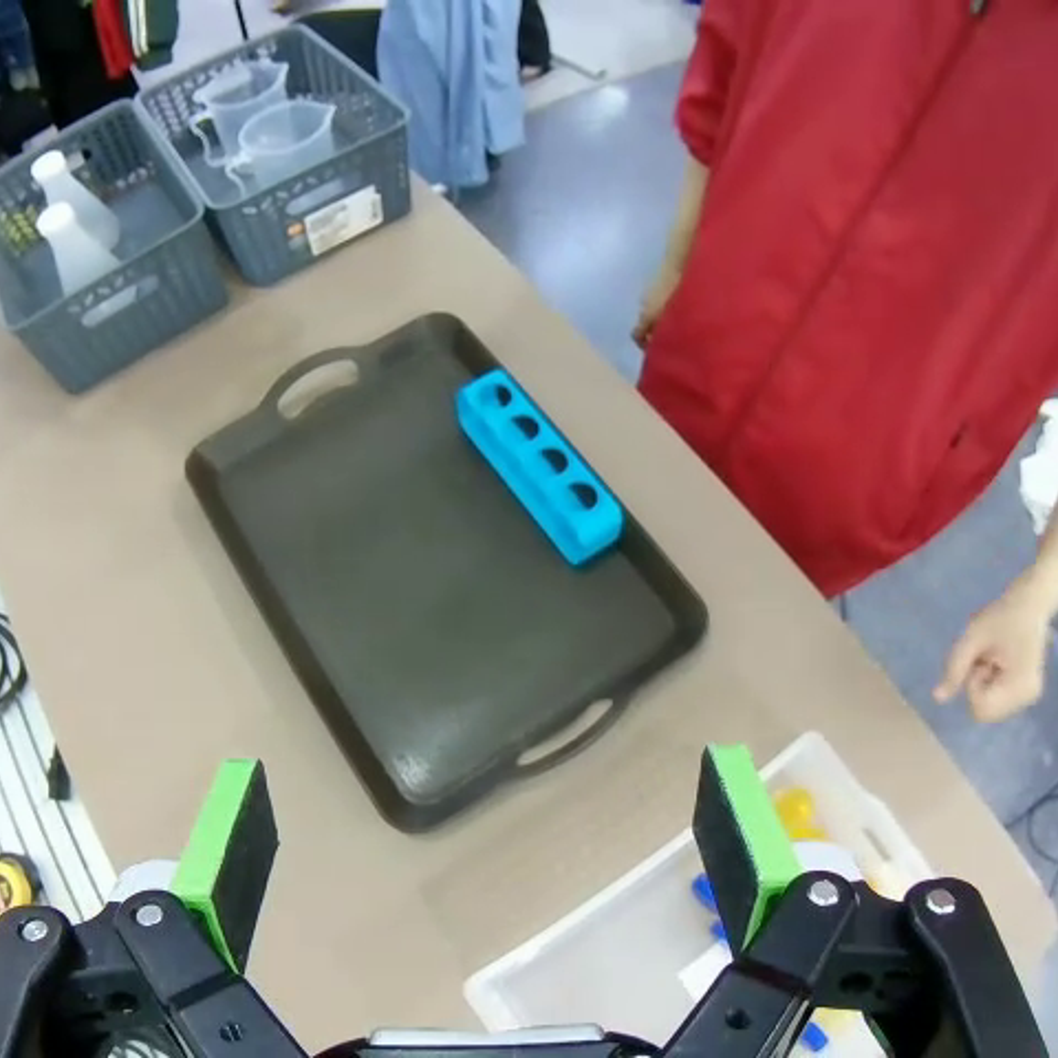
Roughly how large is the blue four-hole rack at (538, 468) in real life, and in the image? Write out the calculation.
Physical size ≈ 17.7 cm
Opposite edges: (472, 381), (607, 549)
Size in the image = sqrt((607 - 472)^2 + (549 - 381)^2) = 216 px
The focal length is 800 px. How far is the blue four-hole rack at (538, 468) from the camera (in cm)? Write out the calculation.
Depth = focal length * physical size / size in the image = 800 * 17.7 / 216 = 65.6 cm
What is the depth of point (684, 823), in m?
0.549
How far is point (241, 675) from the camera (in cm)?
62.0
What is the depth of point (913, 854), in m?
0.455
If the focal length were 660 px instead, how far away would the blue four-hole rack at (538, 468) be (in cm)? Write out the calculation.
Depth = focal length * physical size / size in the image = 660 * 17.7 / 216 = 54.1 cm
